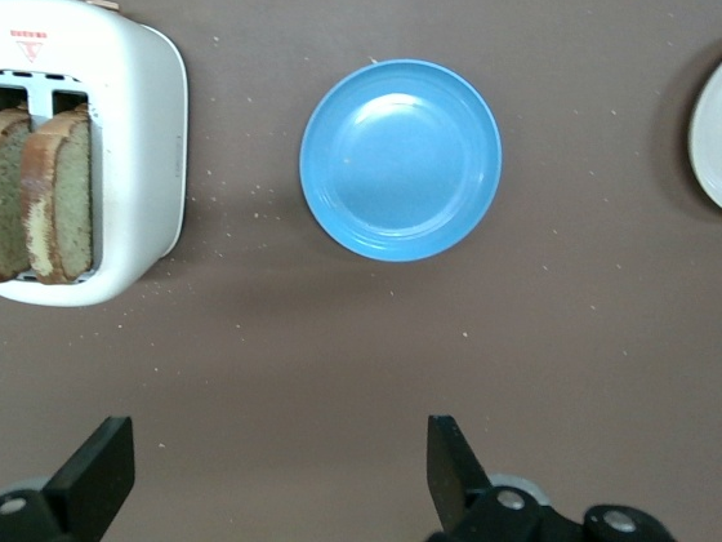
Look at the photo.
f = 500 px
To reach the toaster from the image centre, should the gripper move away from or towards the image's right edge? away from
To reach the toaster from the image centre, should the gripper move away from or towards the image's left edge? towards
